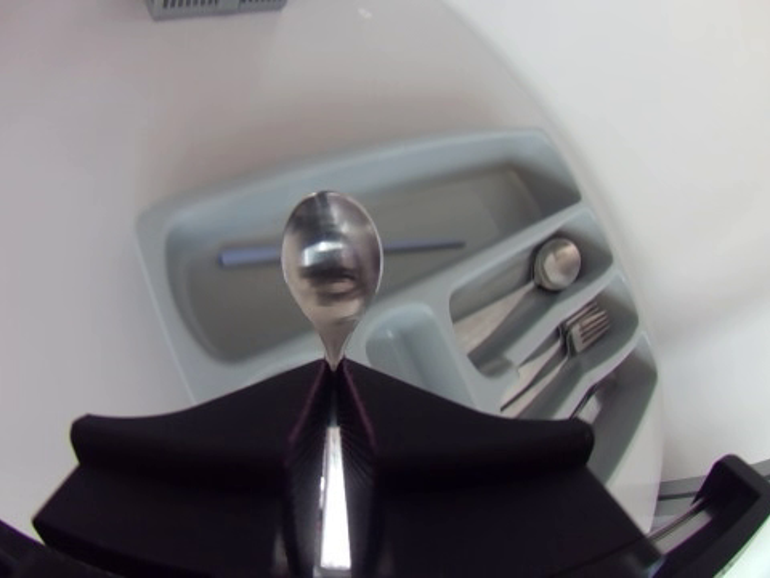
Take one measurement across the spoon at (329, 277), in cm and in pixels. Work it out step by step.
Physical span ≈ 2.6 cm
Opposite edges: (294, 296), (381, 251)
Span in pixels = √((381 − 294)² + (296 − 251)²) = 98 px
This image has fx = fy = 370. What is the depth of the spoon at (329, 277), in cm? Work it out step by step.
Distance = focal length × physical span / span in pixels = 370 × 2.6 / 98 = 9.8 cm
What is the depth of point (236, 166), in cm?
21.9
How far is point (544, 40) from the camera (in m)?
0.44
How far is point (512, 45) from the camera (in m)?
0.48
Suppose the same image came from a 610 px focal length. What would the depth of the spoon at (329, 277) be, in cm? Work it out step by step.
Distance = focal length × physical span / span in pixels = 610 × 2.6 / 98 = 16.2 cm
